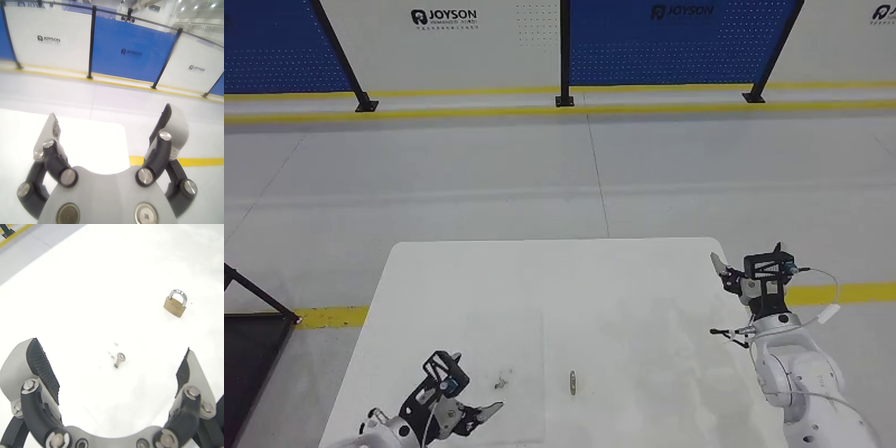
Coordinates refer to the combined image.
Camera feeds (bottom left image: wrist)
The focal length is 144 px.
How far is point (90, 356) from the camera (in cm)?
30.3
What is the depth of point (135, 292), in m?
0.351
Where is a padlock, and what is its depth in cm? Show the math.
Pixel: (176, 304)
Endpoints: (167, 297), (185, 307)
Apparent size = √((185 - 167)² + (307 - 297)²) = 21 px
True size ≈ 4.3 cm
Distance from the camera = focal length × true size / apparent size = 144 × 4.3 / 21 = 29.5 cm
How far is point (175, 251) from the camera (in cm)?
38.5
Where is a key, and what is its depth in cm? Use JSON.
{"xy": [119, 359], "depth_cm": 28.9}
